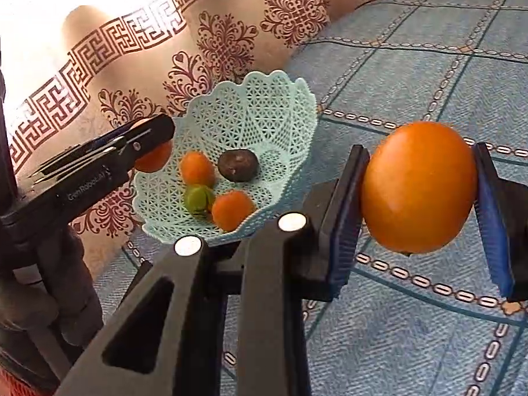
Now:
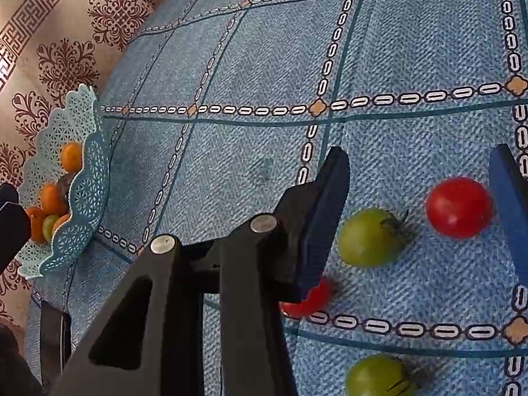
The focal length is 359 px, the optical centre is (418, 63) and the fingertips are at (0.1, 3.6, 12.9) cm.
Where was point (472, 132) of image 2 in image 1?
out of view
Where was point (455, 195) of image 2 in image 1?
out of view
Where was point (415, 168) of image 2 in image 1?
out of view
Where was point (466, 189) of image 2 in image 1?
out of view
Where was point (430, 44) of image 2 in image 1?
out of view
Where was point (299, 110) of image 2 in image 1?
out of view
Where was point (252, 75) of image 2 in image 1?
[489, 117]
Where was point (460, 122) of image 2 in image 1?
out of view
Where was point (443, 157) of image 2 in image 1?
out of view
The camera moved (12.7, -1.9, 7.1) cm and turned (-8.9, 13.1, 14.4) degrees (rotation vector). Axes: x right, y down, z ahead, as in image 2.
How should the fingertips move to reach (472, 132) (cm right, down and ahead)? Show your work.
Match in image 1: out of view, so can't triangulate
Depth: about 18.8 cm
Right of the camera = (x - centre x) * depth / focal length = (472 - 418) * 18.8 / 359 = 2.8 cm
Down from the camera = (y - centre y) * depth / focal length = (132 - 63) * 18.8 / 359 = 3.6 cm
From the fingertips = (right, down, depth) - fingertips = (2.8, 3.6, 18.8) - (0.1, 3.6, 12.9) = (2.7, 0.0, 5.9) cm
Between the fingers? no
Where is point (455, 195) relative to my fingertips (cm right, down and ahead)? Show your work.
Match in image 1: out of view, so can't triangulate
Depth: about 14.7 cm
Right of the camera: about 1.6 cm
Down from the camera: about 5.7 cm
From the fingertips = (right, down, depth) - fingertips = (1.6, 5.7, 14.7) - (0.1, 3.6, 12.9) = (1.5, 2.1, 1.8) cm
Between the fingers? no
